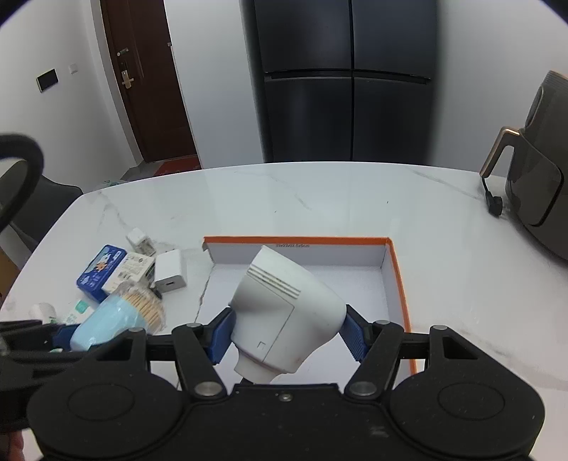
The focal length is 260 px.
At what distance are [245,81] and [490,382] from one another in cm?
128.1

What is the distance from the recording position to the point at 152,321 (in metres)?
0.169

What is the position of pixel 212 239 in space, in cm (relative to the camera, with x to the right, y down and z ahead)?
(-9.4, -1.1, 32.9)

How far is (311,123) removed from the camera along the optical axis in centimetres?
118.0

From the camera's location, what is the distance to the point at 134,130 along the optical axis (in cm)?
204.4

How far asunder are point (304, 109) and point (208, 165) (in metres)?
0.596

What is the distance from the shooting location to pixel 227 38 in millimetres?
863

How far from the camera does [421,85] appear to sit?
962 millimetres

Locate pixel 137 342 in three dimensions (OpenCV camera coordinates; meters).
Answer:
(-0.050, 0.031, 0.075)

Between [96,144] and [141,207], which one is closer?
[141,207]

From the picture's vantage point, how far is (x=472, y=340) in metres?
0.241

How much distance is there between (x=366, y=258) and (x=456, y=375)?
274mm

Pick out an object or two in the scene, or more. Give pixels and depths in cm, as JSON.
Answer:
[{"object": "white plastic appliance", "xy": [284, 312], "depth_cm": 11.3}]

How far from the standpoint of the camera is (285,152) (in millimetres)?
1302

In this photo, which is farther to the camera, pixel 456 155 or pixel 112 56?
pixel 112 56

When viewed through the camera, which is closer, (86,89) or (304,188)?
(304,188)

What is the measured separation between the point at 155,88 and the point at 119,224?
2.006 m

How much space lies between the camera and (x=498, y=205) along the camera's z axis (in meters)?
0.361
